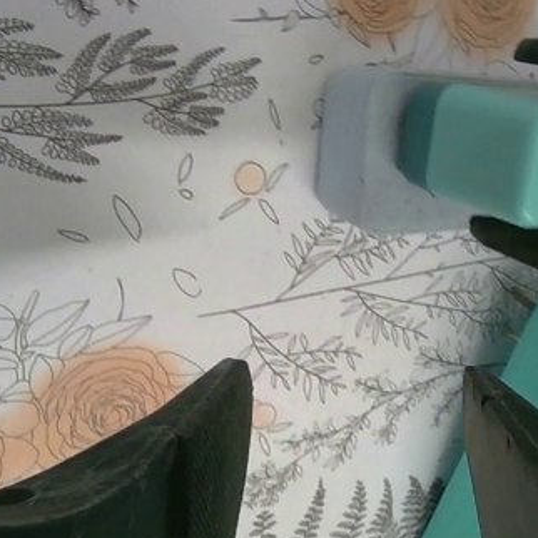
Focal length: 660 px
[INFO] the grey socket strip at (365,159) offset from the jaw tips along pointing direction: 48 mm
[INFO] lateral move to align with the grey socket strip at (365,159): right by 2 mm
